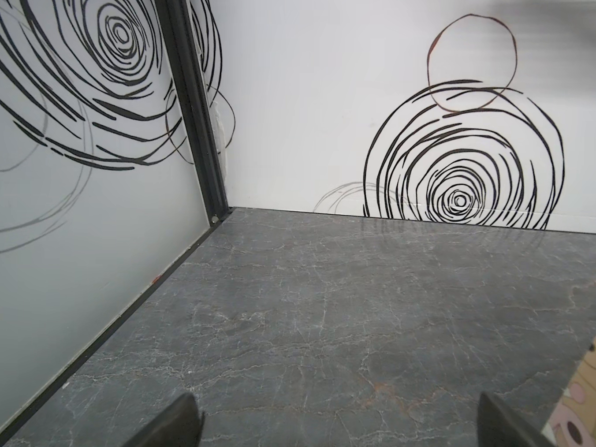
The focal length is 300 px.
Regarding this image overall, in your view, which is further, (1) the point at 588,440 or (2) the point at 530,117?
(2) the point at 530,117

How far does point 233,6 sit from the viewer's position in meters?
0.463

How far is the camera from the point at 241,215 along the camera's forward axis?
512 mm

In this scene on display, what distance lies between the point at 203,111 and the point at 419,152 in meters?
0.355

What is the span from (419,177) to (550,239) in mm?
209

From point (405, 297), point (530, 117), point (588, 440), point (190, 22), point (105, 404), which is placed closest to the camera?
point (588, 440)

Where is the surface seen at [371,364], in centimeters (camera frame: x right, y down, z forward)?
(6.6, 11.6, 24.8)

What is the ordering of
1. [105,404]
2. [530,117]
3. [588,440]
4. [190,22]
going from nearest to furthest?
[588,440] → [105,404] → [530,117] → [190,22]

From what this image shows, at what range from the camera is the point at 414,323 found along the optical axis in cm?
27.9

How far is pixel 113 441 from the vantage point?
0.732 feet

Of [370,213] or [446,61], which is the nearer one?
[446,61]

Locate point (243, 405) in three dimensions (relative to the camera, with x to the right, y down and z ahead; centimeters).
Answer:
(-4.1, 13.2, 23.2)

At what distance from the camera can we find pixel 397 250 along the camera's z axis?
1.280 feet

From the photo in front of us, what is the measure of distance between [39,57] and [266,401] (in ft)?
1.167

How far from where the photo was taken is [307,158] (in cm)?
52.0

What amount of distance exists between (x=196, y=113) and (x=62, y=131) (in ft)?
0.647

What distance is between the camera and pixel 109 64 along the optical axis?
0.385m

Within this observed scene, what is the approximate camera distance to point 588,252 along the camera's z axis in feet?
1.136

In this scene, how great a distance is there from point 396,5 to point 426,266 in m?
0.330

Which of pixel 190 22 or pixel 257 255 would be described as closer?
pixel 257 255

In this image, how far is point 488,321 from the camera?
27.1 centimetres

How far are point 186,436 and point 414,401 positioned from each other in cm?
19.1

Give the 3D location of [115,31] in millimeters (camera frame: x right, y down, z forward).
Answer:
(-208, -208, 390)
